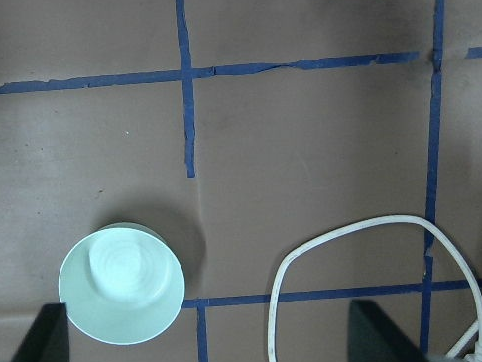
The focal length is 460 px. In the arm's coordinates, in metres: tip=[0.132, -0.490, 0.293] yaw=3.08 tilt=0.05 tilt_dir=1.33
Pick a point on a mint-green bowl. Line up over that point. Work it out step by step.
Mint-green bowl: at (122, 283)
Spot straight below the gripper: (187, 162)
Gap right in the image: about -0.069 m
Gap up in the image: about -0.126 m
Image right, in the arm's axes = (cos(yaw), sin(yaw)) = (cos(3.08), sin(3.08)) = (-0.998, 0.062)
Image up, in the arm's axes = (-sin(yaw), cos(yaw)) = (-0.062, -0.998)
Move = gap right * image right + gap up * image up = -0.069 * (-0.998, 0.062) + (-0.126) * (-0.062, -0.998) = (0.077, 0.121) m
Goal = tip + move = (0.132, -0.490) + (0.077, 0.121) = (0.209, -0.369) m
Length of the move = sqrt(0.077^2 + 0.121^2) = 0.143 m
Lined up before moving (within 0.02 m)? 0.143 >= 0.02, so no
